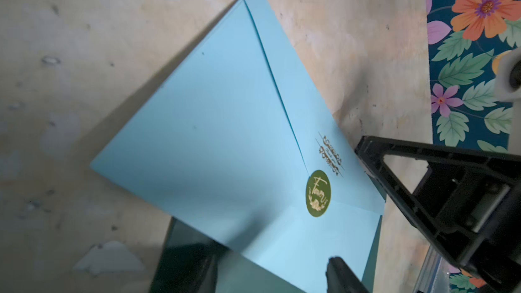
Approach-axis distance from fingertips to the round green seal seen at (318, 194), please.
That'd be 5.6 cm.

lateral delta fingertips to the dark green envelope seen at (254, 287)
Estimate: 1.1 cm left.

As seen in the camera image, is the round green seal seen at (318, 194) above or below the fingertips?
The round green seal seen at (318, 194) appears above the fingertips in the camera image.

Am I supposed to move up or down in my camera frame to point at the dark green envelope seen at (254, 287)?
Nudge it down.

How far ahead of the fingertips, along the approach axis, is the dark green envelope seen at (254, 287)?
0.6 cm in the pointing direction.

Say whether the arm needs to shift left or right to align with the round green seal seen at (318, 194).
Right, no doubt.

